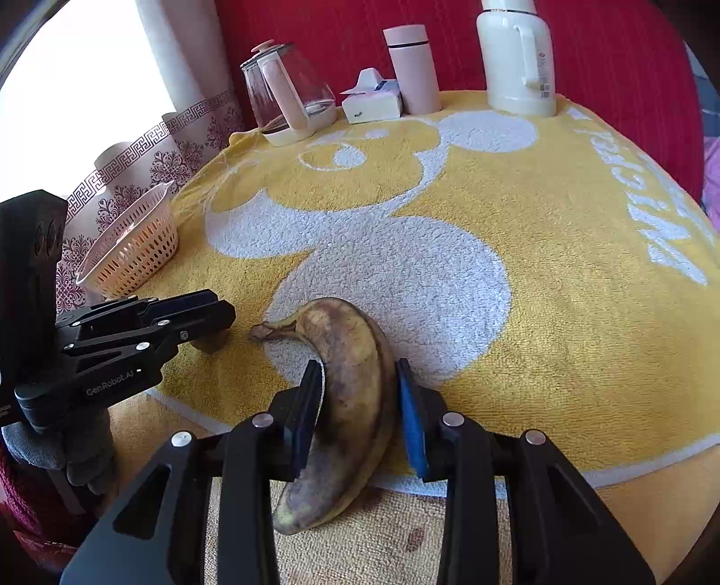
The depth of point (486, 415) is 4.0 in.
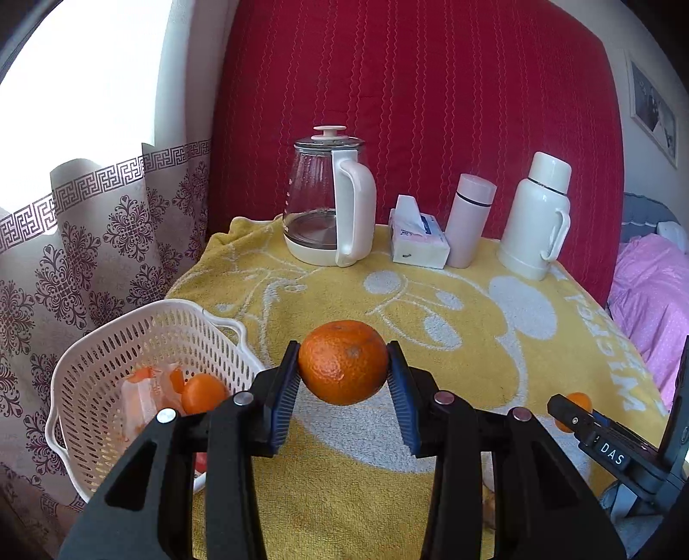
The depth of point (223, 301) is 12.3 in.
